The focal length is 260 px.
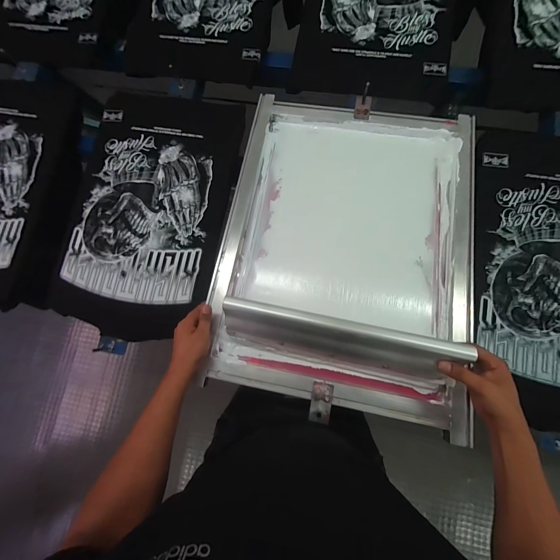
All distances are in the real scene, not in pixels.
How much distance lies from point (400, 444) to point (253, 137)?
2.526 ft

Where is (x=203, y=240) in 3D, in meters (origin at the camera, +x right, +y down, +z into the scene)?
(-0.193, -0.100, 0.646)

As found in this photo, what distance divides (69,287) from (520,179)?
113.7 centimetres

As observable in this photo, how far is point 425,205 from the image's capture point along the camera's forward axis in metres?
0.598

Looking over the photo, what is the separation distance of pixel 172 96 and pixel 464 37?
994 millimetres

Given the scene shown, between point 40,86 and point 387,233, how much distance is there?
103.5 cm

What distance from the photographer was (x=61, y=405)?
1.508 metres

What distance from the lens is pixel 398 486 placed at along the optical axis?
0.514 metres

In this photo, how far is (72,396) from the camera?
4.970ft

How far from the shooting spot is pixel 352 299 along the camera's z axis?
0.547m

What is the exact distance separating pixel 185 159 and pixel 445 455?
879 mm

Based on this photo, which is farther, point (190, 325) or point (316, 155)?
point (316, 155)

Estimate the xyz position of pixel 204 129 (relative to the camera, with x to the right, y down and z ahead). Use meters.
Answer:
(-0.201, -0.404, 0.685)

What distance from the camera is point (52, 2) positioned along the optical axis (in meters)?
0.782

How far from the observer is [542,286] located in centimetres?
56.7

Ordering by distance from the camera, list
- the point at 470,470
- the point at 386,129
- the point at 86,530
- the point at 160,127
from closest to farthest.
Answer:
1. the point at 86,530
2. the point at 470,470
3. the point at 386,129
4. the point at 160,127

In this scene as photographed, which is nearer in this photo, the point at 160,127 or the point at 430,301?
the point at 430,301

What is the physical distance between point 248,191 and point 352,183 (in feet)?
0.874

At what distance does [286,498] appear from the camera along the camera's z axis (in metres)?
0.450

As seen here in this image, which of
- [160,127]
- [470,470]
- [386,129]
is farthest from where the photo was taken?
[160,127]

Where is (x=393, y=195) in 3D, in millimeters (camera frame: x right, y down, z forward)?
(279, -208, 630)

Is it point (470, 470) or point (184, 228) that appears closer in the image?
point (470, 470)

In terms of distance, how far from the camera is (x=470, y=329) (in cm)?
49.9
